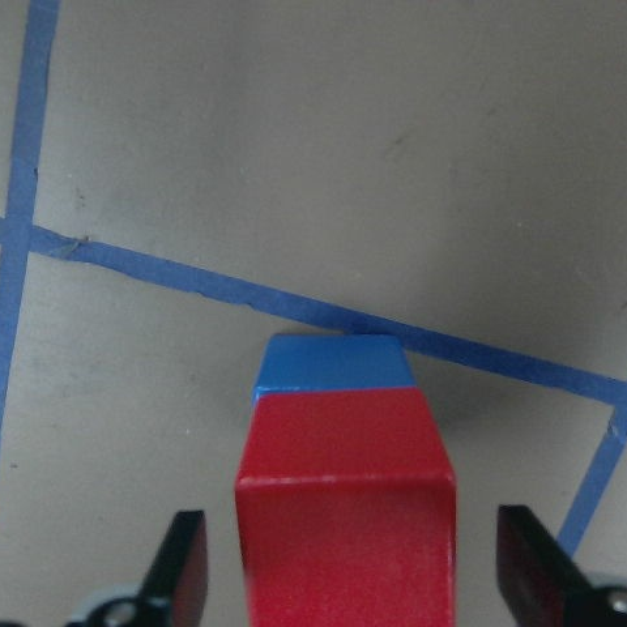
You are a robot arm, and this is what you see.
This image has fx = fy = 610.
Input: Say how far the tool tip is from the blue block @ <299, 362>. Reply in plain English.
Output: The straight-line distance between the gripper tips and the blue block @ <299, 362> is 0.059 m.
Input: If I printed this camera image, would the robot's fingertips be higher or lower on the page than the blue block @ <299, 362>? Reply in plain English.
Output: The robot's fingertips are lower in the camera image.
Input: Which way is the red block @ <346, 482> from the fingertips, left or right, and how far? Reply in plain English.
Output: Measured left/right from the fingertips, the red block @ <346, 482> sits 0.002 m left.
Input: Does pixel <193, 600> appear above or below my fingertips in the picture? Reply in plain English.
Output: In the picture, pixel <193, 600> is below the fingertips.
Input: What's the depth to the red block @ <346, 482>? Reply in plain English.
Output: The image puts the red block @ <346, 482> at a depth of 0.134 m.
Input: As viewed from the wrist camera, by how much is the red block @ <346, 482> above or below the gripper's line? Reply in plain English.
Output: In the gripper frame, the vertical correction needed to align with the red block @ <346, 482> is 0.023 m up.
